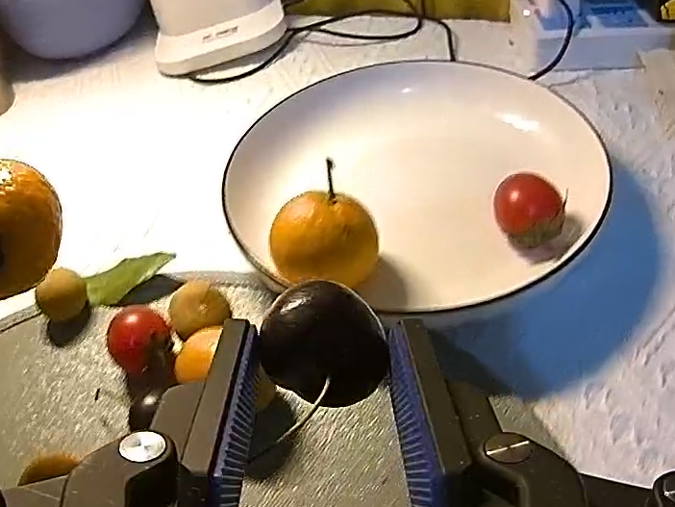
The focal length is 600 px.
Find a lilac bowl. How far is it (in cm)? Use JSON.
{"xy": [66, 4], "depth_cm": 40.3}
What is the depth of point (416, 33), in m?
0.426
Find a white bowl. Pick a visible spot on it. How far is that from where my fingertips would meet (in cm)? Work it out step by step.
Where the fingertips would meet: at (328, 343), depth ≈ 12.9 cm
White bowl: at (427, 100), depth ≈ 32.4 cm
Ahead = object depth - fingertip depth = 32.4 - 12.9 = 19.5 cm
Right of the fingertips ≈ 5.6 cm
Down from the fingertips ≈ -8.1 cm
Straight-line distance = √(ahead² + right² + down²) = √(19.5² + 5.6² + (-8.1)²) = 21.8 cm
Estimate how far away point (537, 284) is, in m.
0.199
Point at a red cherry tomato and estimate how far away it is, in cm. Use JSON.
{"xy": [528, 204], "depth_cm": 23.3}
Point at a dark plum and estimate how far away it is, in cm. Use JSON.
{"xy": [323, 341], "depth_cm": 11.9}
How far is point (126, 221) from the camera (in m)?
0.302
